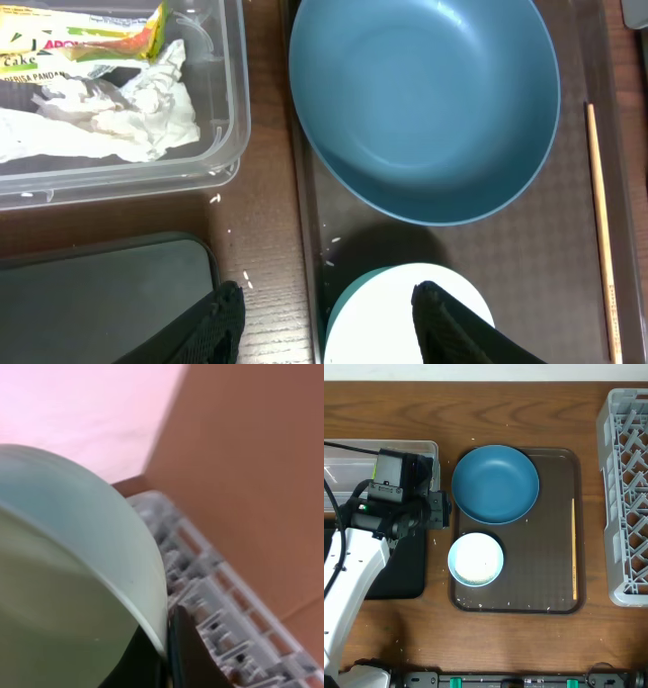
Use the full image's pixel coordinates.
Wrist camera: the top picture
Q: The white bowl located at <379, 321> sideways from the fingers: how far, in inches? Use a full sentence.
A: The left-right offset of the white bowl located at <379, 321> with respect to the end effector is 1.5 inches right.
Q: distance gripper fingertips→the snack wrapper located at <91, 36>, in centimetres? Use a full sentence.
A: The gap between the jaw tips and the snack wrapper located at <91, 36> is about 21.4 centimetres.
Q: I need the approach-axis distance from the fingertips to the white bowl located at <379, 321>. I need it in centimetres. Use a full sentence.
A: For the fingertips to be even with the white bowl located at <379, 321>, the arm must advance 9.1 centimetres.
